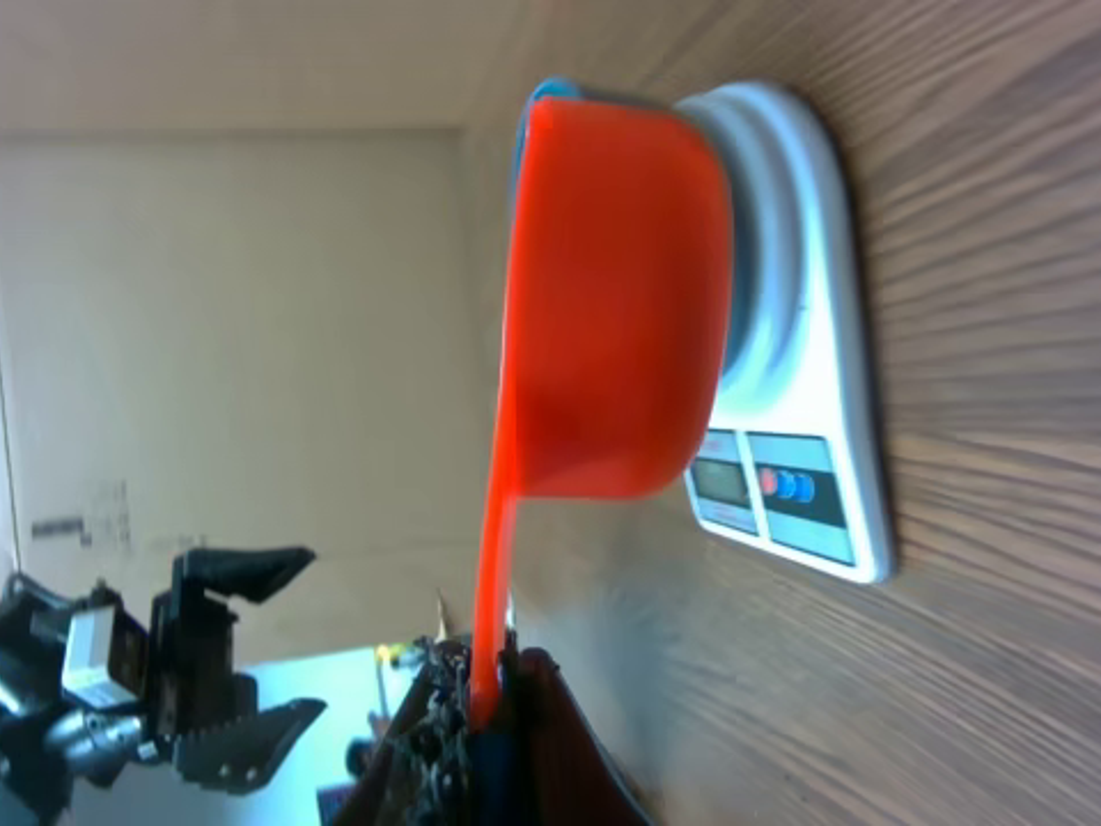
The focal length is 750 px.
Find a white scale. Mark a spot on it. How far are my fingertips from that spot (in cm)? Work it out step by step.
Where the fingertips would meet: at (508, 684), depth ≈ 9.5 cm
White scale: at (783, 478), depth ≈ 33.7 cm
Ahead = object depth − fingertip depth = 33.7 − 9.5 = 24.2 cm
Right of the fingertips ≈ 12.4 cm
Down from the fingertips ≈ -0.4 cm
Straight-line distance = √(ahead² + right² + down²) = √(24.2² + 12.4² + (-0.4)²) = 27.2 cm
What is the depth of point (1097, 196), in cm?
20.3
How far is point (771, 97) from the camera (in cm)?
30.6
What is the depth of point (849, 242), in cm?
29.0
